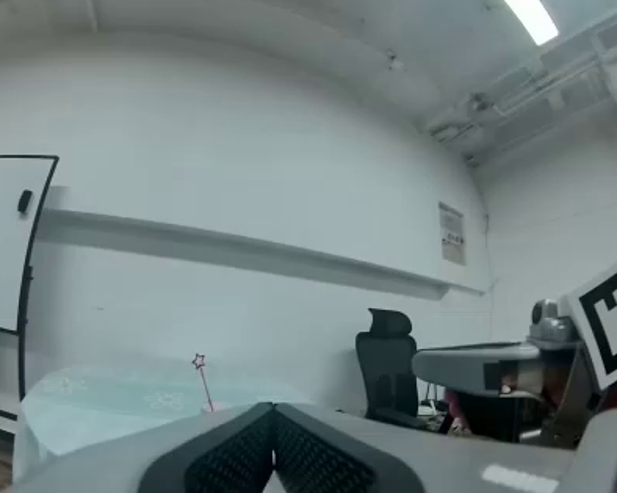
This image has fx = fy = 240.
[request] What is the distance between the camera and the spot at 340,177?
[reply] 168 centimeters
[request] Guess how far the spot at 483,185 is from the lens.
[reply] 265 centimeters
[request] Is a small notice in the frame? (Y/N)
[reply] Y
